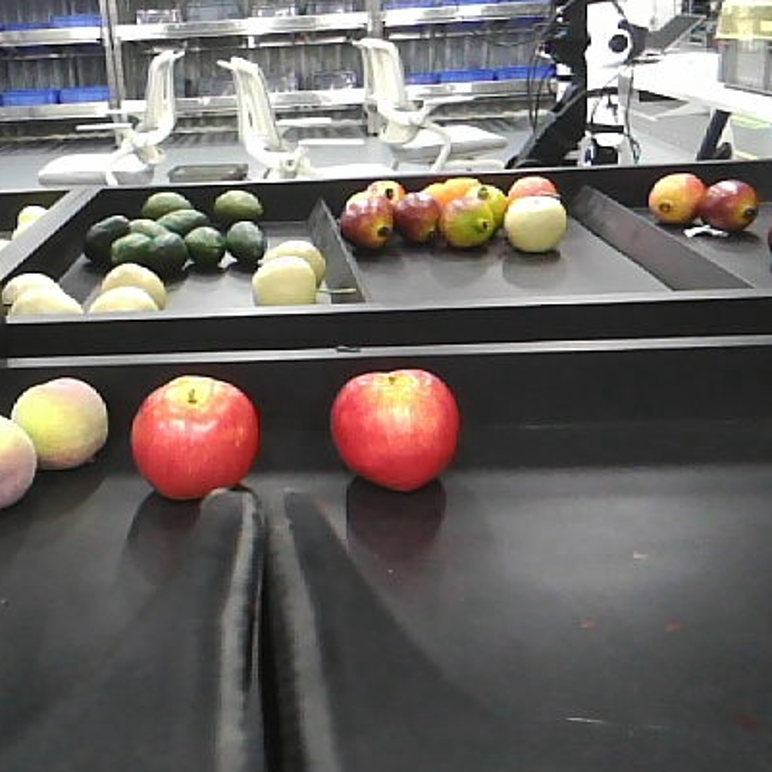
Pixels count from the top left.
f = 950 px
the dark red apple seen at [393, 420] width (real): 0.096 meters
